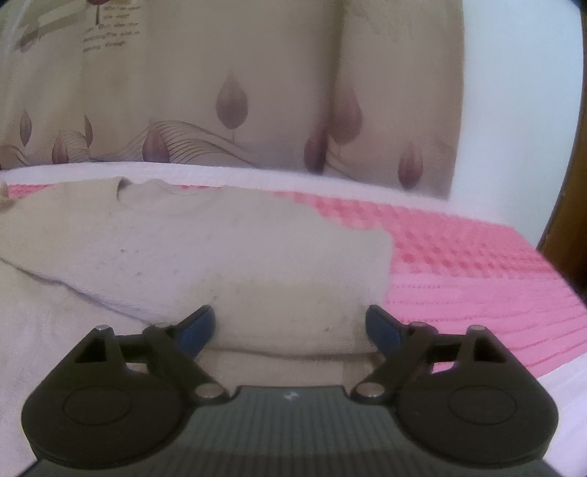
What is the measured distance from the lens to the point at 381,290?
7.06 inches

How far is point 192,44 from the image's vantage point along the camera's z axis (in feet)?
1.054

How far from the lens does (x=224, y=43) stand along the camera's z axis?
1.064 feet

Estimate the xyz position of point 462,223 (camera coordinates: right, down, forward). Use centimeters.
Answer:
(26.8, -3.1, 36.0)

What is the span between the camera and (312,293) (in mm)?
173

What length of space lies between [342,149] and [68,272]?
379mm

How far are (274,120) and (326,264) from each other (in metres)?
0.288

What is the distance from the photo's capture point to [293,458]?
37 millimetres

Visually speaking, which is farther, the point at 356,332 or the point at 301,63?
the point at 301,63

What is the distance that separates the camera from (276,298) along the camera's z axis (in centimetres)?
16.7

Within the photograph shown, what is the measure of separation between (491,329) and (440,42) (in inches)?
16.20

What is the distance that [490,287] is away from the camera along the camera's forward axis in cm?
22.2

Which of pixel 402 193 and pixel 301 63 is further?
pixel 402 193

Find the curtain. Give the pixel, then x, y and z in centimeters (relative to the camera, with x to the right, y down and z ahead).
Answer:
(227, 73), at (-9.2, -25.8, 35.3)

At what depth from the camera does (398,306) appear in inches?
7.57

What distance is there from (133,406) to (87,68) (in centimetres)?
52.3

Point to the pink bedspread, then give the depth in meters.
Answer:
(477, 264), 0.260 meters

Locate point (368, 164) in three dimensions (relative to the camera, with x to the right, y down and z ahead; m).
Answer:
(0.126, -0.123, 0.405)

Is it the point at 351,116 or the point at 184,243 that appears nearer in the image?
the point at 184,243
